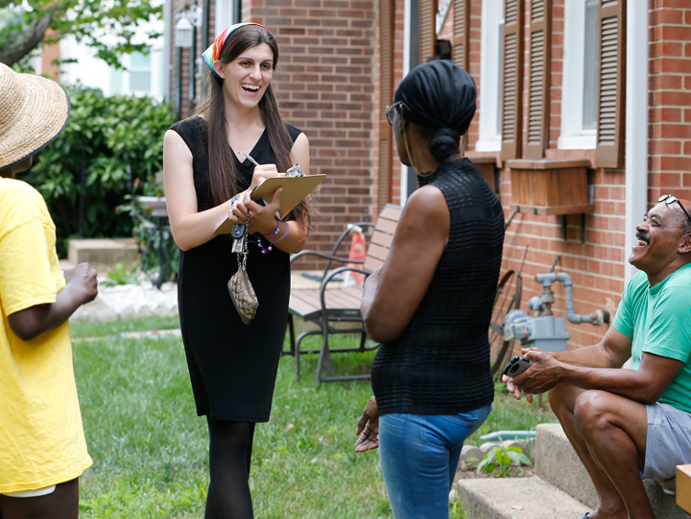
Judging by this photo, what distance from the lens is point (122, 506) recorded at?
3872mm

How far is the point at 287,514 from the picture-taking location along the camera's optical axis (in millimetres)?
3785

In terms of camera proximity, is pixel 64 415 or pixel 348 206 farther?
pixel 348 206

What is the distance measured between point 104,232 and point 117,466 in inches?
415

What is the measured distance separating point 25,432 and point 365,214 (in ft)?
23.2

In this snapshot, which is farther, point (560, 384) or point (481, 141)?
point (481, 141)

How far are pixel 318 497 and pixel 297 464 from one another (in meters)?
0.43

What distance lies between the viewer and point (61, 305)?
2.13 metres

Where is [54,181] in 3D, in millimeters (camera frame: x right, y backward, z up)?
(-4359, -13627, 1171)

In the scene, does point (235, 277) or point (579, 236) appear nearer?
point (235, 277)

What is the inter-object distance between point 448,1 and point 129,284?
5029 millimetres

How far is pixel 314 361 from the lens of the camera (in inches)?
265

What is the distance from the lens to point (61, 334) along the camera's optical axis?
222cm

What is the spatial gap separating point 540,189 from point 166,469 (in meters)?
2.56

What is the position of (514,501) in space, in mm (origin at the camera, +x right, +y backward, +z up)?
(644, -3498, -918)

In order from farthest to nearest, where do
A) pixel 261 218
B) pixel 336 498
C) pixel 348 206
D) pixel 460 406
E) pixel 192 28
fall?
1. pixel 192 28
2. pixel 348 206
3. pixel 336 498
4. pixel 261 218
5. pixel 460 406

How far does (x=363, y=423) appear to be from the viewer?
2460mm

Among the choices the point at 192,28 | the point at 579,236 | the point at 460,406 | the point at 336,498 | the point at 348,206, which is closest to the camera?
the point at 460,406

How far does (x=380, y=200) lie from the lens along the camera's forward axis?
341 inches

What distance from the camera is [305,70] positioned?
880 cm

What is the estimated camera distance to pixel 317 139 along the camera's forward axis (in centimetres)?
891

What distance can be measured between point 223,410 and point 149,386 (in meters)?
3.17

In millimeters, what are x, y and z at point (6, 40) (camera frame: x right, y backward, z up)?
(-4186, -11223, 2694)
